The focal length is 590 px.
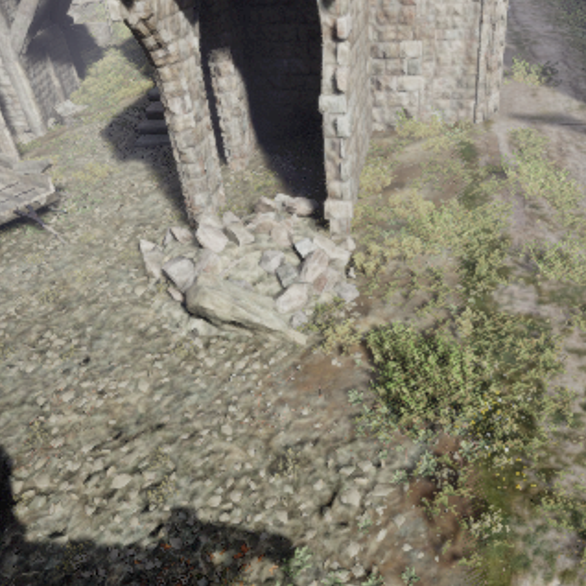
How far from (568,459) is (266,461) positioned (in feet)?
13.9

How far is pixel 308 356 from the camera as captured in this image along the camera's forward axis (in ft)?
32.8

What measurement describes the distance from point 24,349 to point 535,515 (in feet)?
30.0

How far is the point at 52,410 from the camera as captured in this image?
33.0 ft

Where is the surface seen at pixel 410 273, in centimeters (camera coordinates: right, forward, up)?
(234, 1136, 38)

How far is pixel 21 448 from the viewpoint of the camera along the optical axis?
31.3 ft

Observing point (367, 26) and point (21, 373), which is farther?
point (367, 26)

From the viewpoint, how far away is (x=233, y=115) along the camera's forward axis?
594 inches

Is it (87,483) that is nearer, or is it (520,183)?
(87,483)

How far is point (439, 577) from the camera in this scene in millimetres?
6825

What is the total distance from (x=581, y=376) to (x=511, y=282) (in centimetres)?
246

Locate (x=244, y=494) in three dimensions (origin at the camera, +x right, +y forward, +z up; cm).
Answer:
(-61, 817, -275)

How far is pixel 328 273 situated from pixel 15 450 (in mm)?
5703

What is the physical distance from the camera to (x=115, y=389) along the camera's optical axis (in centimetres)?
1018

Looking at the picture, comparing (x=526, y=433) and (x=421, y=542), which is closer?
(x=421, y=542)

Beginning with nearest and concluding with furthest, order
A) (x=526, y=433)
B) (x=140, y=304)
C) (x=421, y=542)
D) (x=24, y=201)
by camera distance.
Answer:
(x=421, y=542) → (x=526, y=433) → (x=140, y=304) → (x=24, y=201)

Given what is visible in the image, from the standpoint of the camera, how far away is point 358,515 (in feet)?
25.0

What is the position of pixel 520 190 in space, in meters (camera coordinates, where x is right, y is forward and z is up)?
(5.22, 12.87, 2.34)

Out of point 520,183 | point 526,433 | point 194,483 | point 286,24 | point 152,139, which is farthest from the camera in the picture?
point 152,139

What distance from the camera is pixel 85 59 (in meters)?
27.4

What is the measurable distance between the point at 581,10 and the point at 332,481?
21870 millimetres

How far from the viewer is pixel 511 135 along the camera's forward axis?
15.0 m

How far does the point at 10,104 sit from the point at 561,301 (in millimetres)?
18322
